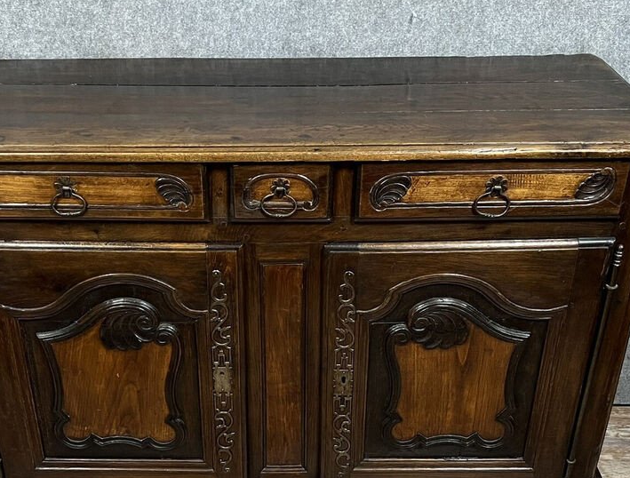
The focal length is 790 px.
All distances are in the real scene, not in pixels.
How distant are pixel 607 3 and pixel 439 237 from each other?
0.60 m

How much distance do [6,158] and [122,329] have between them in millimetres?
307

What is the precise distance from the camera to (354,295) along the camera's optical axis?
115cm

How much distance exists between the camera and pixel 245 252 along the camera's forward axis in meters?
1.12

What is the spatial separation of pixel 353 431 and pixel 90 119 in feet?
2.07

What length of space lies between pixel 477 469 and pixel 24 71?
1.00 m

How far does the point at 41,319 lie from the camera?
116 cm

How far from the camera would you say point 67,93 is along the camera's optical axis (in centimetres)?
120

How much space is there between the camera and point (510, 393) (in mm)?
1248

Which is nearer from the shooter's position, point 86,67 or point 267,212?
point 267,212

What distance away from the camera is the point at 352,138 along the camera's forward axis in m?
1.05

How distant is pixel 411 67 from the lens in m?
1.34

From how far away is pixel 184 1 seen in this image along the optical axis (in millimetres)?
1375

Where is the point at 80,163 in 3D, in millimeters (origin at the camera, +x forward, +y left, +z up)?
(1024, 307, 99)

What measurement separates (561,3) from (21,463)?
1206 millimetres

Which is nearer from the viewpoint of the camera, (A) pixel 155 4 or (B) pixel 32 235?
(B) pixel 32 235

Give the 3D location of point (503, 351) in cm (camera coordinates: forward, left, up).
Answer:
(121, -29, -17)

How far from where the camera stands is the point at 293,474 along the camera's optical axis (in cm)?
131

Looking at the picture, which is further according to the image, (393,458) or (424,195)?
(393,458)

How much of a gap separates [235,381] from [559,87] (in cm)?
68

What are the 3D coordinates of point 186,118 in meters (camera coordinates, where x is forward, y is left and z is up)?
(1.10, 0.18, 0.17)
